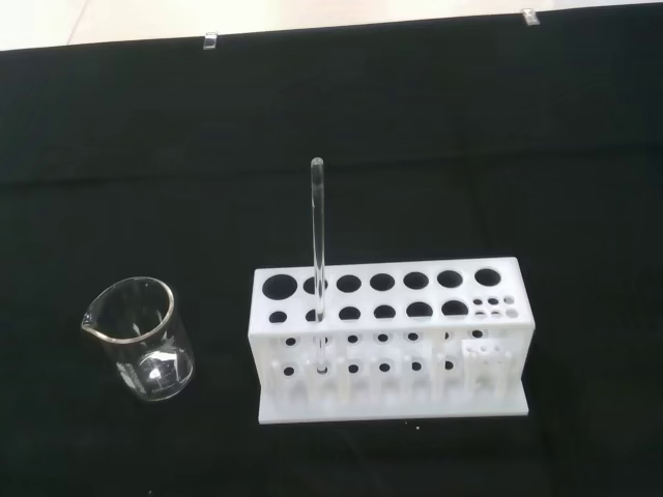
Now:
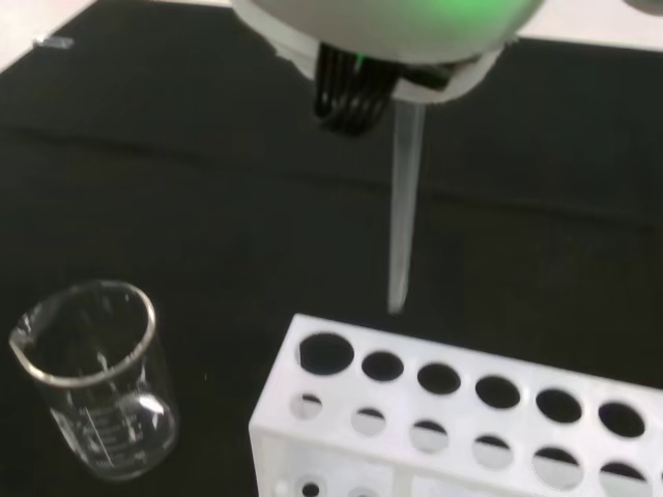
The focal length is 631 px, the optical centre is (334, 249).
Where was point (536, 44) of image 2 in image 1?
[369, 24]
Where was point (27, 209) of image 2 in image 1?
[21, 245]
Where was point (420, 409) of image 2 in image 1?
[341, 302]
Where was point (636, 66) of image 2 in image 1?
[445, 29]
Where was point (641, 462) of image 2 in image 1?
[462, 297]
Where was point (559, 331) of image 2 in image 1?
[420, 239]
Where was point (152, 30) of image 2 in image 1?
[56, 73]
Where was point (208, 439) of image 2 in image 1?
[216, 362]
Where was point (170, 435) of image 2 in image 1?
[192, 364]
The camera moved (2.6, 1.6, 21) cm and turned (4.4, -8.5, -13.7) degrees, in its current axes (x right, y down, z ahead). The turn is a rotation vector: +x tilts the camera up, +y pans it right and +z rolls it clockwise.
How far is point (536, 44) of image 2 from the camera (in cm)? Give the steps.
Same point in image 1: (369, 24)
Lens distortion: small
With the camera's turn undone = (369, 24) rotated by (-4.4, 8.5, 13.7) degrees = (509, 98)
Parallax in y = 98 − 44 = 54 px
Pixels from centre = 98 − 249 = -151 px
Depth = (focal length × move down − pixels from centre × move ahead) ÷ parallax = (631 × 1.6 − (-151) × 21) ÷ 54 = (1009.6 − (-3171)) ÷ 54 = 4180.6 ÷ 54 = 77.4 cm
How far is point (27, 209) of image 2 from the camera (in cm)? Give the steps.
Same point in image 1: (21, 245)
Lens distortion: small
With the camera's turn undone = (21, 245) rotated by (-4.4, 8.5, 13.7) degrees = (134, 233)
Parallax in x = 134 − 27 = 107 px
Pixels from centre = 134 − 334 = -200 px
Depth = (focal length × move right − pixels from centre × move ahead) ÷ parallax = (631 × 2.6 − (-200) × 21) ÷ 107 = (1640.6 − (-4200)) ÷ 107 = 5840.6 ÷ 107 = 54.6 cm
